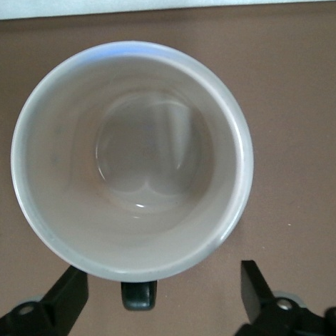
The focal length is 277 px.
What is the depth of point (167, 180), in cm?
19.5
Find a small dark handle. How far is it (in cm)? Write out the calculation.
Location: (140, 294)
Endpoints: (121, 296), (155, 296)
Apparent span = 155 − 121 = 34 px
True span ≈ 1.6 cm
Depth = focal length × true span ÷ apparent span = 277 × 1.6 ÷ 34 = 13.0 cm
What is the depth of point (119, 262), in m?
0.113
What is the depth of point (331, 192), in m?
0.203
